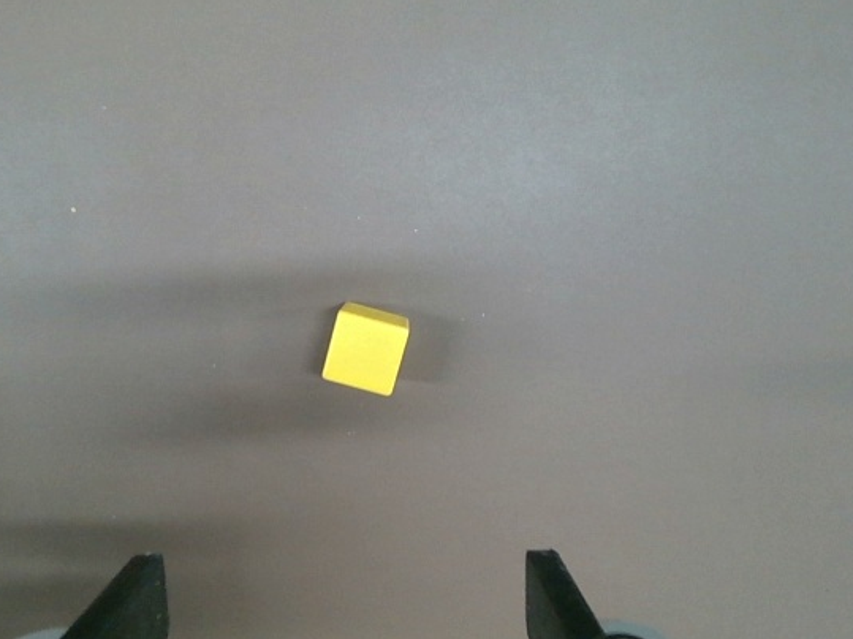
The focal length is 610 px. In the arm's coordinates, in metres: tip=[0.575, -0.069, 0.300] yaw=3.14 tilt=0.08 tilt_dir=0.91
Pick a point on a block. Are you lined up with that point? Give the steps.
Block: at (371, 337)
Going straight down, the gripper lands at: (386, 359)
Offset right in the picture ≈ -0.011 m
Offset up in the picture ≈ 0.014 m
Picture right, in the arm's axes = (cos(yaw), sin(yaw)) = (cos(3.14), sin(3.14)) = (-1.000, 0.002)
Picture up, in the arm's axes = (-sin(yaw), cos(yaw)) = (-0.002, -1.000)
Move = offset right · picture right + offset up · picture up = -0.011 · (-1.000, 0.002) + 0.014 · (-0.002, -1.000) = (0.011, -0.014) m
Goal = tip + move = (0.575, -0.069) + (0.011, -0.014) = (0.586, -0.083) m
Distance to move = √(0.011² + (-0.014)²) = 0.018 m
Lined up (within 0.02 m)? 0.018 < 0.02, so yes
